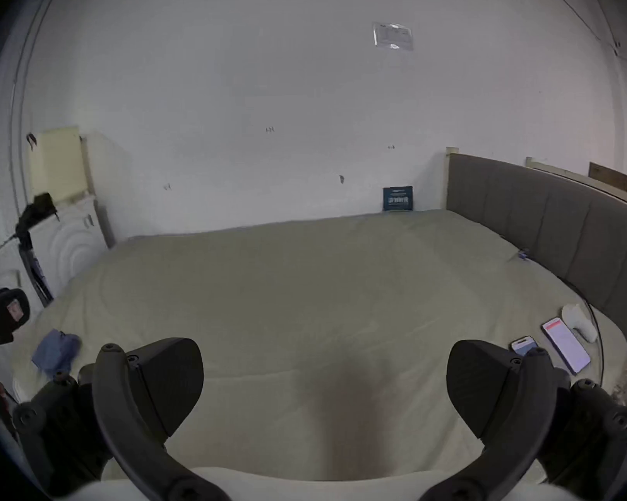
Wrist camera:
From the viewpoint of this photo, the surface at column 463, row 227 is 76cm away.
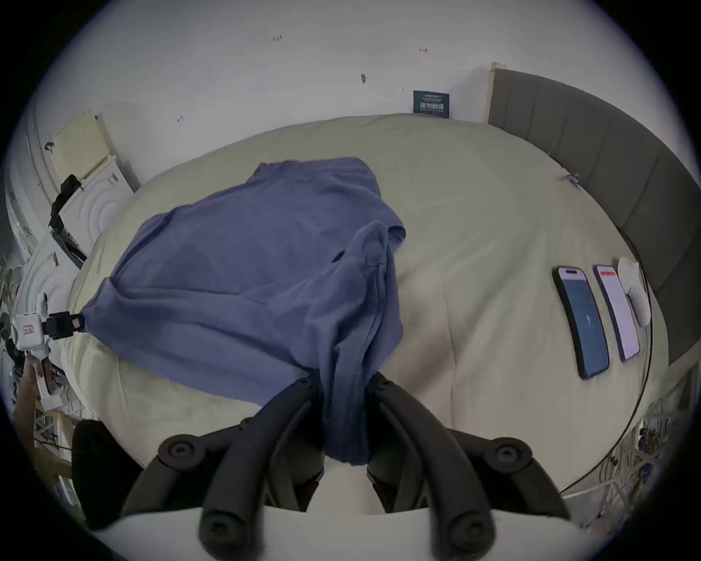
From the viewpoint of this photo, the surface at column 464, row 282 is 19cm away.
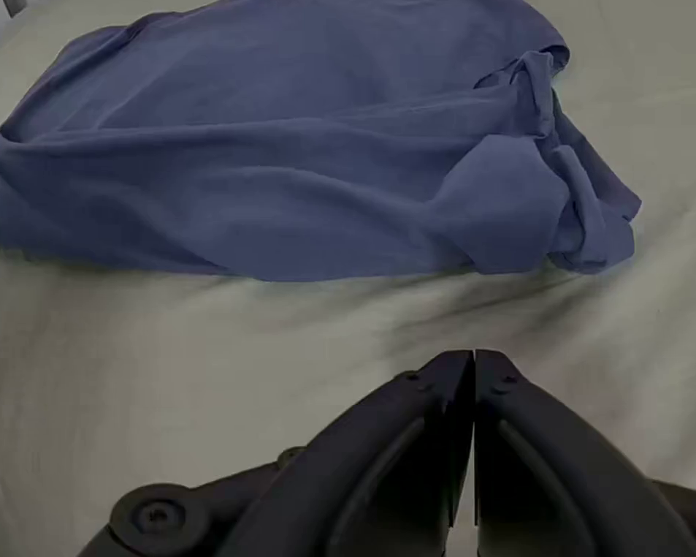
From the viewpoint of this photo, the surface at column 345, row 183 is 20cm away.
